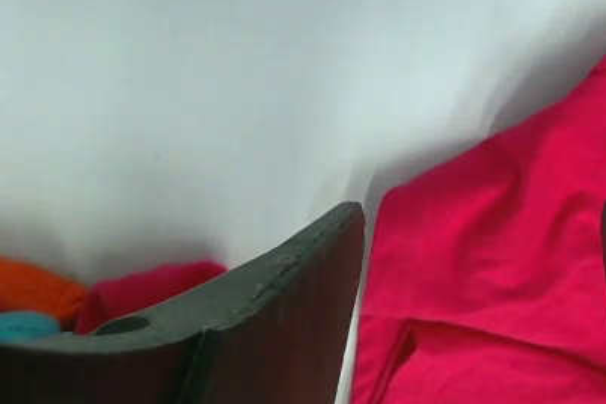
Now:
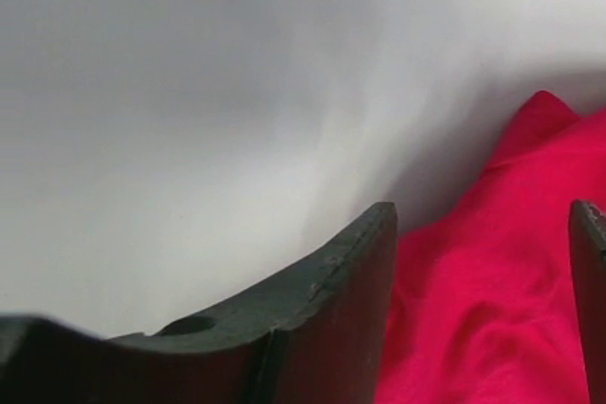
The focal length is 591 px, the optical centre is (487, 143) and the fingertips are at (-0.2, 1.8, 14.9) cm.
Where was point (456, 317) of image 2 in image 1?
[558, 198]
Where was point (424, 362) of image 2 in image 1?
[529, 227]
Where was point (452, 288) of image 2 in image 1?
[557, 168]
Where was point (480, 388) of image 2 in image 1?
[574, 271]
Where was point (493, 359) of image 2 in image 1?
[586, 249]
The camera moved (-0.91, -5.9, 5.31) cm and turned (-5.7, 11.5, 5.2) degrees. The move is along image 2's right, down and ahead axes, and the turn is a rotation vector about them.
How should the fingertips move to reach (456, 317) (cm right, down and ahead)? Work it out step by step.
Same point in image 1: (558, 198)
Lens distortion: small
Corrected for the turn = (558, 198) rotated by (5.7, -11.5, -5.2) degrees = (441, 138)
Disparity in y = 138 − 317 = -179 px
Pixels from centre = 138 − 143 = -5 px
Depth = (focal length × move down − pixels from centre × move ahead) ÷ disparity = (591 × (-5.9) − (-5) × 5.31) ÷ (-179) = (-3486.9 − (-26.55)) ÷ (-179) = -3460.35 ÷ (-179) = 19.3 cm
Right of the camera = (x − centre x) × depth ÷ focal length = (456 − 487) × 19.3 ÷ 591 = -1.0 cm
Down from the camera = (y − centre y) × depth ÷ focal length = (317 − 143) × 19.3 ÷ 591 = 5.7 cm
Offset = (right, down, depth) − fingertips = (-1.0, 5.7, 19.3) − (-0.2, 1.8, 14.9) = (-0.8, 3.9, 4.4) cm
Would closing now pinch that exact spot? no
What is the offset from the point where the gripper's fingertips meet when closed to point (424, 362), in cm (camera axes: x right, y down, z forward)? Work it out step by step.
Same point in image 1: (529, 227)
Lens distortion: small
Corrected for the turn = (529, 227) rotated by (5.7, -11.5, -5.2) degrees = (415, 169)
Disparity in y = 169 − 362 = -193 px
Pixels from centre = 169 − 143 = 26 px
Depth = (focal length × move down − pixels from centre × move ahead) ÷ disparity = (591 × (-5.9) − 26 × 5.31) ÷ (-193) = (-3486.9 − 138.06) ÷ (-193) = -3624.96 ÷ (-193) = 18.8 cm
Right of the camera = (x − centre x) × depth ÷ focal length = (424 − 487) × 18.8 ÷ 591 = -2.0 cm
Down from the camera = (y − centre y) × depth ÷ focal length = (362 − 143) × 18.8 ÷ 591 = 7.0 cm
Offset = (right, down, depth) − fingertips = (-2.0, 7.0, 18.8) − (-0.2, 1.8, 14.9) = (-1.8, 5.2, 3.9) cm
Would closing now pinch that exact spot? no
